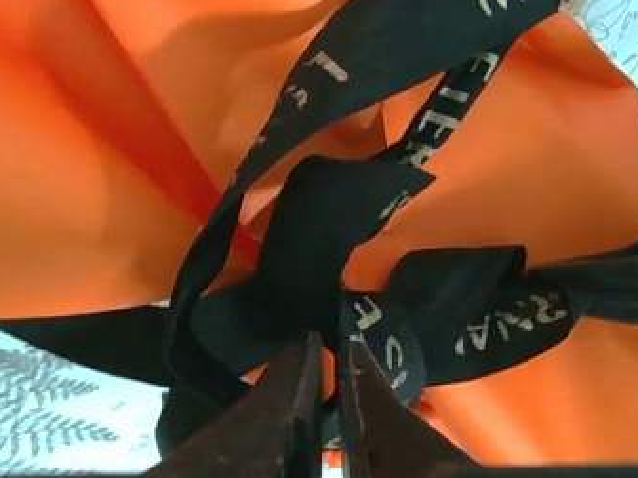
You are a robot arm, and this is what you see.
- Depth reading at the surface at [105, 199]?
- 15.2 centimetres
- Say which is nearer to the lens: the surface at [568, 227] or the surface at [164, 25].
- the surface at [164, 25]
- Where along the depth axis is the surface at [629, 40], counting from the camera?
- 30.2 centimetres
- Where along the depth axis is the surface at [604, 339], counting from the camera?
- 21.5 centimetres
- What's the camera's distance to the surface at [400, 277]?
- 19.4 centimetres
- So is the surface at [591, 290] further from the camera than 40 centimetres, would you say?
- no
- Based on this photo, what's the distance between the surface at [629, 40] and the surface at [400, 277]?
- 17.5 centimetres
